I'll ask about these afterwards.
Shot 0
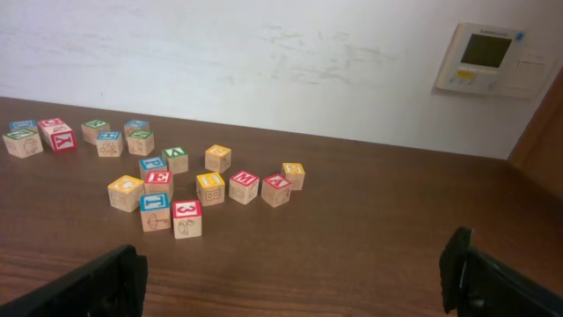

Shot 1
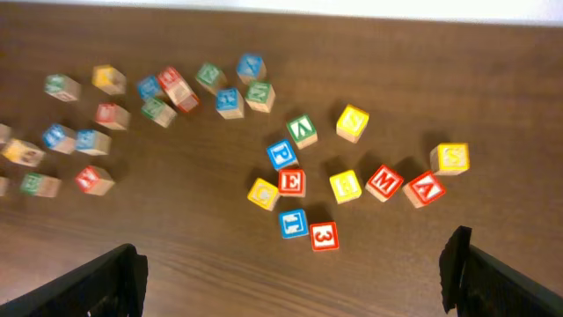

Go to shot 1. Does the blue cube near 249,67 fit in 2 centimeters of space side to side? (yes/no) No.
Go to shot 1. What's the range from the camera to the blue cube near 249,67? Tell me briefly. It's 40.7 centimeters away.
